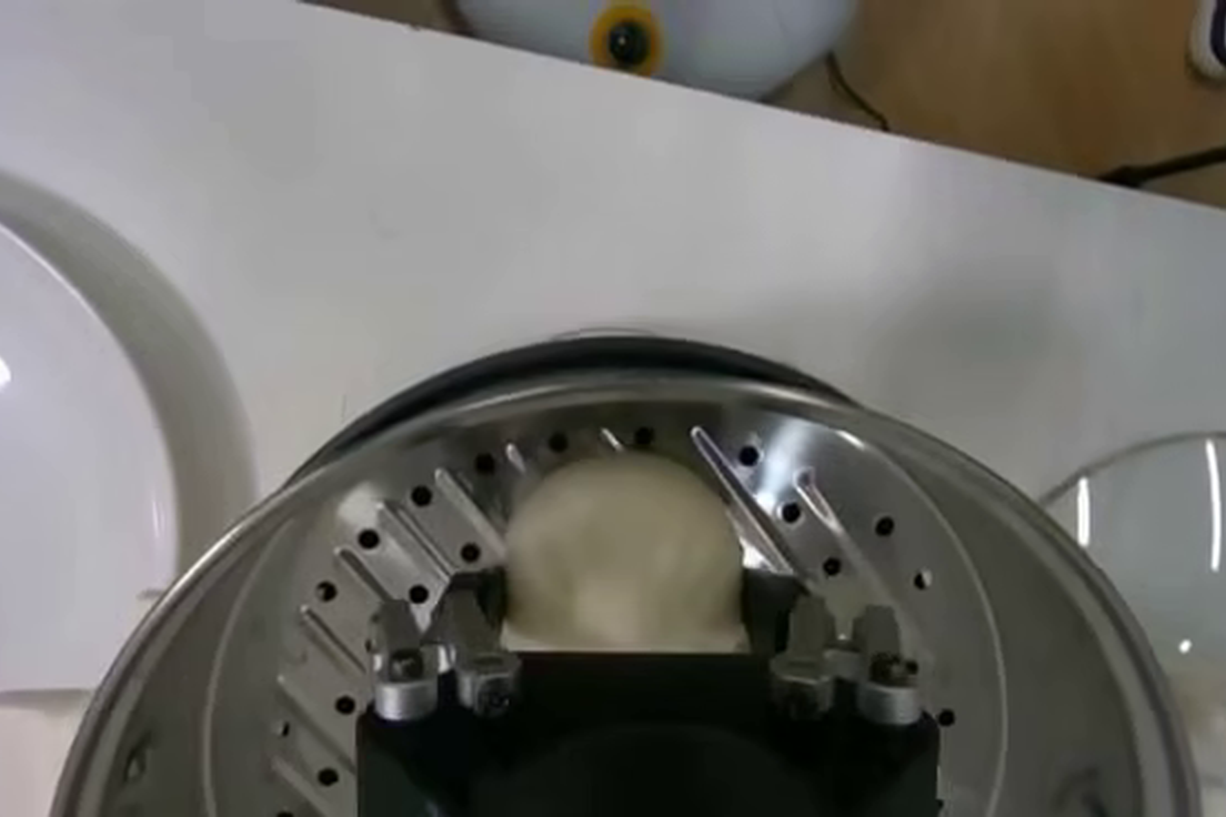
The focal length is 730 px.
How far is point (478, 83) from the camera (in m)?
0.350
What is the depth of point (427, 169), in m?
0.356
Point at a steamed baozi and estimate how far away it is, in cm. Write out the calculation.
Pixel: (620, 551)
Opposite edges: (505, 551), (740, 551)
Apparent size = 740 - 505 = 235 px
Physical size: about 7.5 cm
Distance from the camera = focal length * physical size / apparent size = 730 * 7.5 / 235 = 23.3 cm
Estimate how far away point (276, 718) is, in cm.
24.9
